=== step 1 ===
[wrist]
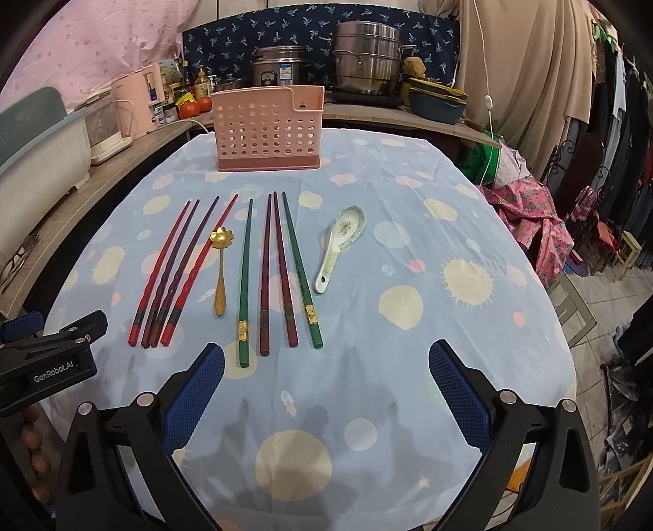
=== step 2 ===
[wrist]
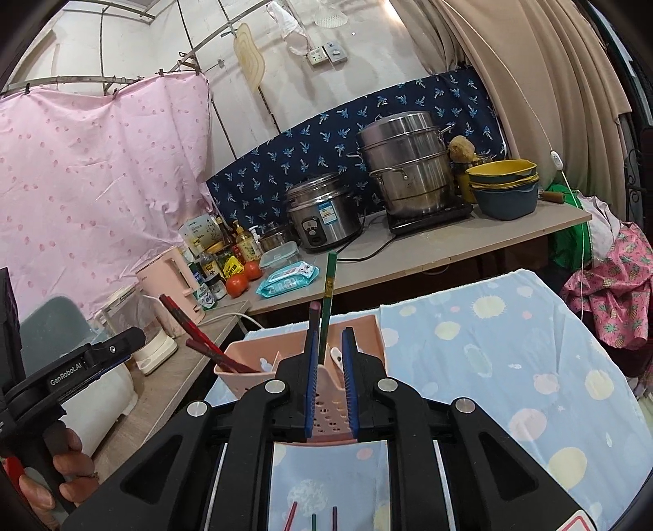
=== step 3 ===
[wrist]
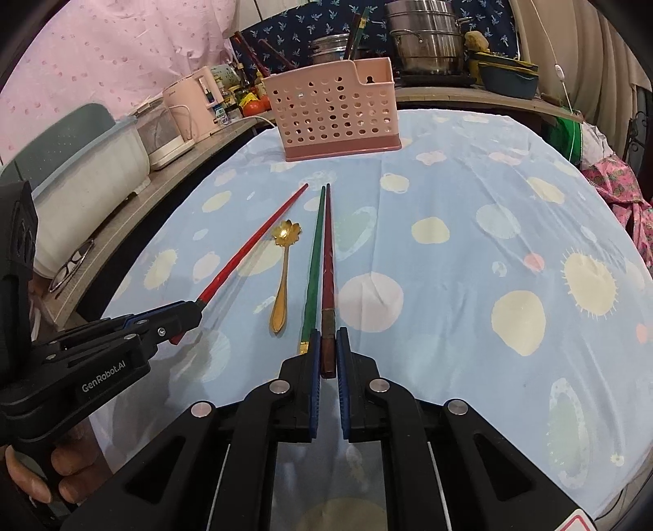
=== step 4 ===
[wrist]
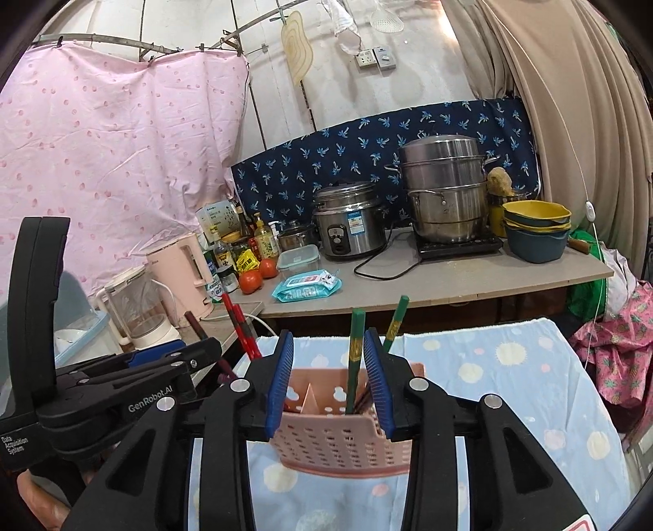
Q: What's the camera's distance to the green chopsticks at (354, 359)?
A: 16.7 cm
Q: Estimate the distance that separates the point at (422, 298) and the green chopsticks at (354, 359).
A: 44.9 cm
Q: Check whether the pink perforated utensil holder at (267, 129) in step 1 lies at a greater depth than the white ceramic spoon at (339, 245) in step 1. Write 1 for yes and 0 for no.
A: 1
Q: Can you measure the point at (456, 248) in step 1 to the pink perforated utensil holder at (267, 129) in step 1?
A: 33.4 cm
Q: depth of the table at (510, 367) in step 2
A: 25.7 cm
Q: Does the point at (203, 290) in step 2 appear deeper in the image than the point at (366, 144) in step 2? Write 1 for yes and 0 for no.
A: 1
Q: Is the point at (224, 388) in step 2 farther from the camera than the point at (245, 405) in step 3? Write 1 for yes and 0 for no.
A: 1
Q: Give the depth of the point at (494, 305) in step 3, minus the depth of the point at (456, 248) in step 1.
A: -14.5 cm
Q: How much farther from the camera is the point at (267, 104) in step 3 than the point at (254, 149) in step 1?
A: 47.3 cm
